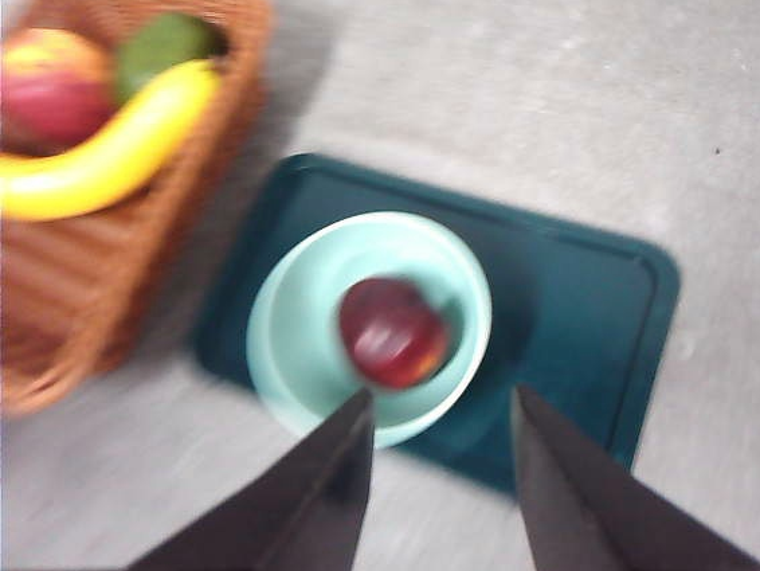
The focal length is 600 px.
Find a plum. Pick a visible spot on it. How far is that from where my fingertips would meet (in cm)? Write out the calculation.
Where the fingertips would meet: pixel (445, 407), depth: about 12.3 cm
Plum: pixel (392, 331), depth: about 29.8 cm
Ahead = object depth - fingertip depth = 29.8 - 12.3 = 17.5 cm
Right of the fingertips: about -2.4 cm
Down from the fingertips: about 0.5 cm
Total distance = sqrt(ahead^2 + right^2 + down^2) = sqrt(17.5^2 + (-2.4)^2 + 0.5^2) = 17.7 cm
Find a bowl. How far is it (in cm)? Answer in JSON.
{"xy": [302, 331], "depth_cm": 33.3}
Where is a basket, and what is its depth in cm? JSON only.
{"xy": [81, 278], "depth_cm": 40.4}
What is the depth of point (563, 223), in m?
0.363
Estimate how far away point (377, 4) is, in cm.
46.0
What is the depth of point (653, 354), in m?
0.328
